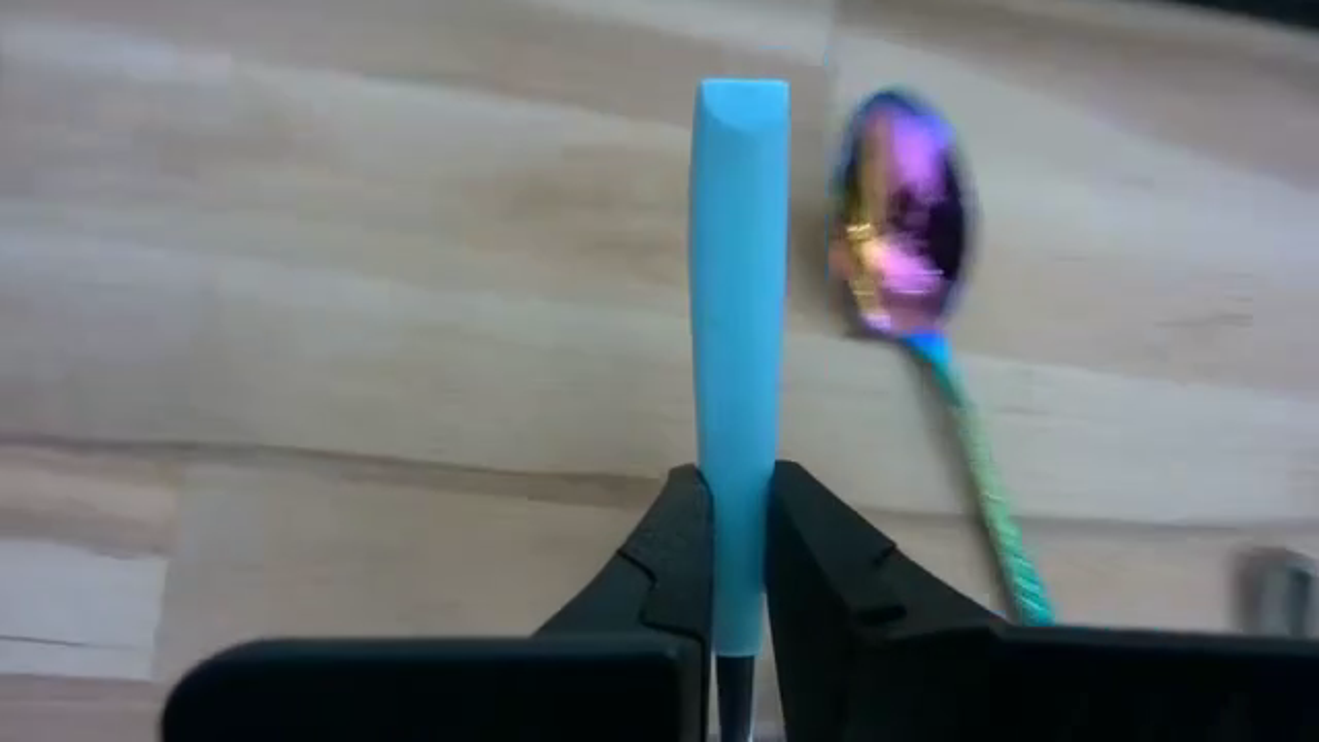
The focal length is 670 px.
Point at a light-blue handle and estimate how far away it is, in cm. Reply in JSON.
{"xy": [738, 126], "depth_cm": 7.9}
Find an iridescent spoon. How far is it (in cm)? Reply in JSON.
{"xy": [899, 248], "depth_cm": 14.3}
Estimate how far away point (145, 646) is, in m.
0.135
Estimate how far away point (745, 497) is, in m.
0.095
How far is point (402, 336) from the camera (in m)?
0.144
